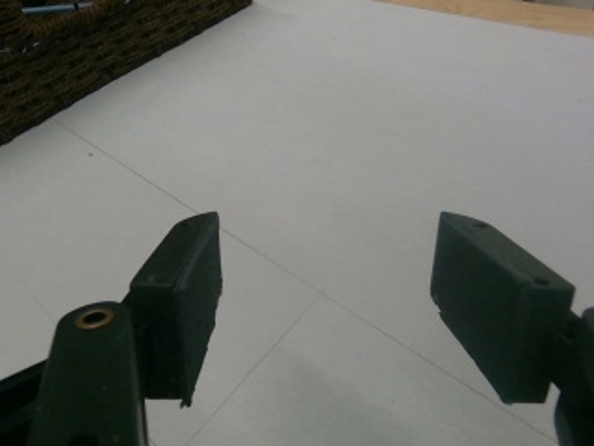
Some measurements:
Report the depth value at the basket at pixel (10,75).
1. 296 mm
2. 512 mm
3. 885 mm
1
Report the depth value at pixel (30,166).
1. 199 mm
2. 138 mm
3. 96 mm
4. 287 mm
4
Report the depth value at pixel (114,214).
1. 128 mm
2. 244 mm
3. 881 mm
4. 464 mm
2
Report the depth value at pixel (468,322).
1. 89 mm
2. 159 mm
1
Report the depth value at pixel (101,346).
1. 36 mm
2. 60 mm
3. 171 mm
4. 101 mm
2
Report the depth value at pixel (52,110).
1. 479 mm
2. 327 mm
2
